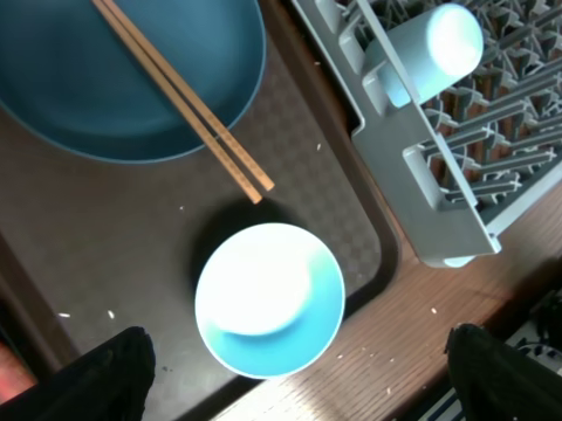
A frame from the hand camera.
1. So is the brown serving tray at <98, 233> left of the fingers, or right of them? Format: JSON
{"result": "left"}
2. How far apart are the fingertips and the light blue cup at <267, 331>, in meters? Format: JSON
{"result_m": 0.257}
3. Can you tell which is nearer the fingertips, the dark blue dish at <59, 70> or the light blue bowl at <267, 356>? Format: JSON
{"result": "light blue bowl"}
